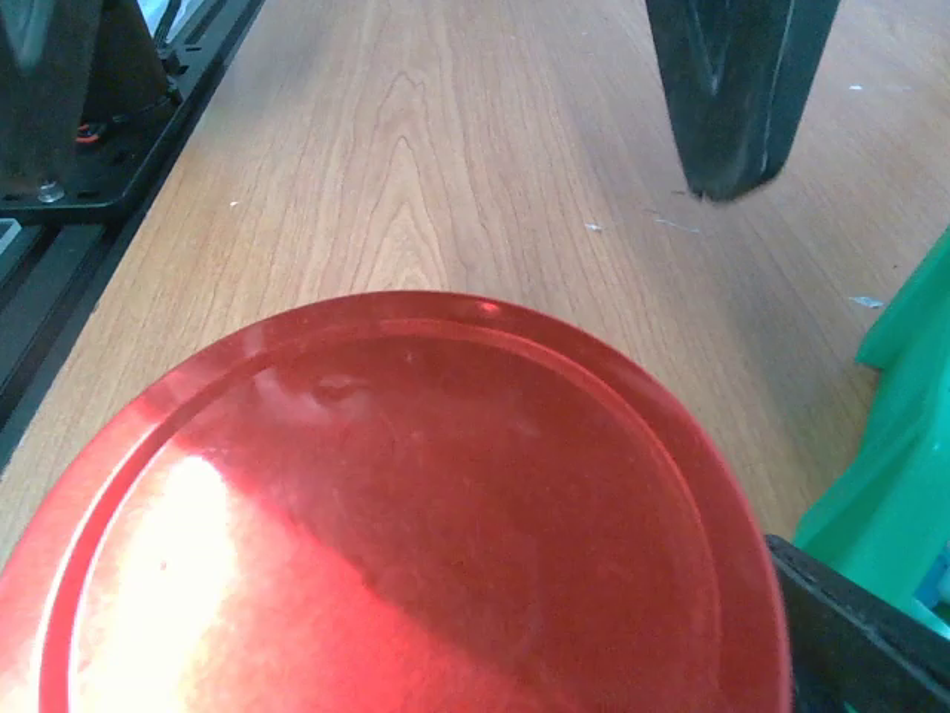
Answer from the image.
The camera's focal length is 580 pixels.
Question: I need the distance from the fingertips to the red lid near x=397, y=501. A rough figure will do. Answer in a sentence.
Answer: The red lid near x=397, y=501 is 0.03 metres away.

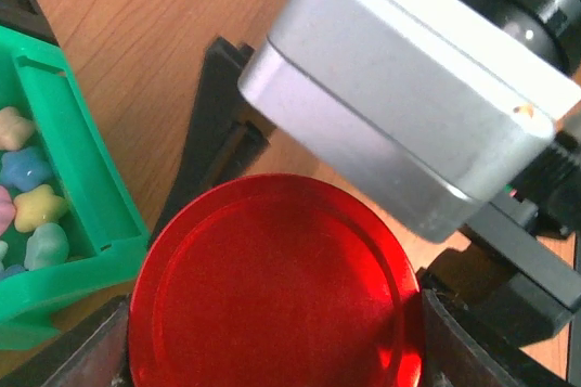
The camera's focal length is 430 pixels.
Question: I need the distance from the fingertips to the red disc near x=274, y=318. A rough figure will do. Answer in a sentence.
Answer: The red disc near x=274, y=318 is 0.01 metres away.

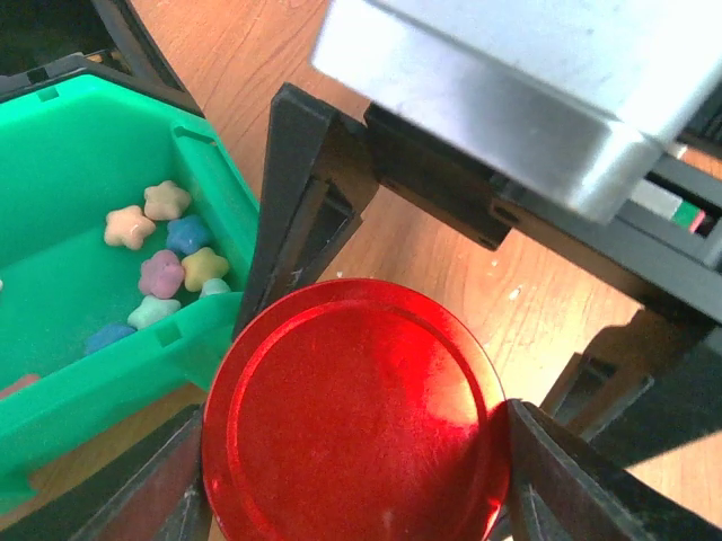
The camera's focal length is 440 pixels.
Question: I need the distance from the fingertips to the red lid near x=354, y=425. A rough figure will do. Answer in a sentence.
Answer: The red lid near x=354, y=425 is 0.01 metres away.

